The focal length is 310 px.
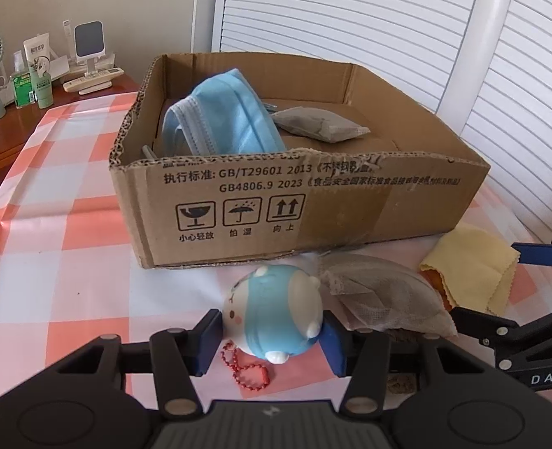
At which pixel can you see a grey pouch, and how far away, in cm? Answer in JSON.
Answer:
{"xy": [320, 123], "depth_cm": 27.5}

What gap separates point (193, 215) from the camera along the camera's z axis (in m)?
0.154

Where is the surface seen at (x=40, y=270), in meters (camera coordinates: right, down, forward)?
(-0.161, 0.028, 0.163)

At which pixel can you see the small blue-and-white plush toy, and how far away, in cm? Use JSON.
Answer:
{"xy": [272, 316], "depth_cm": 12.0}

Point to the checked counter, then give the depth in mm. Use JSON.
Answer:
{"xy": [53, 213], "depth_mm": 198}

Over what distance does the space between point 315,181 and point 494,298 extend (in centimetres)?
17.5

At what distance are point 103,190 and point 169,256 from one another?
0.108 meters

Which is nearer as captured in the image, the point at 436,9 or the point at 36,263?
the point at 36,263

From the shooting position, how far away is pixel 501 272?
203mm

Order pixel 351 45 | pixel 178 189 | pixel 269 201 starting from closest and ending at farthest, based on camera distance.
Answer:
pixel 178 189, pixel 269 201, pixel 351 45

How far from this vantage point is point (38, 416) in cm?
4.1

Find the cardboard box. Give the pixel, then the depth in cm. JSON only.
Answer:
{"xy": [295, 211], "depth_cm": 17.1}

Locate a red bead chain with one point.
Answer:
[245,369]

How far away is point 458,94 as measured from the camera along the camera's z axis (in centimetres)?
37.4

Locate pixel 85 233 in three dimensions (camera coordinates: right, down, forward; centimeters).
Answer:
(-13.8, 0.4, 19.2)

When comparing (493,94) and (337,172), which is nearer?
(337,172)

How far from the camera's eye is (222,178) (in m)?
0.142

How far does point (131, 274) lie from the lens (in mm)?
177

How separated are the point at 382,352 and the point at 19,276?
22.2cm

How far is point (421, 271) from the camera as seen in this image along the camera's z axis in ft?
0.667

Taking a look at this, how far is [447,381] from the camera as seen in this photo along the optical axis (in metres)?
0.061

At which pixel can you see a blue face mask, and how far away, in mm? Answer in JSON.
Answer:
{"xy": [228, 119], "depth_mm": 172}

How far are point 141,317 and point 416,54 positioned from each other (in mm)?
548
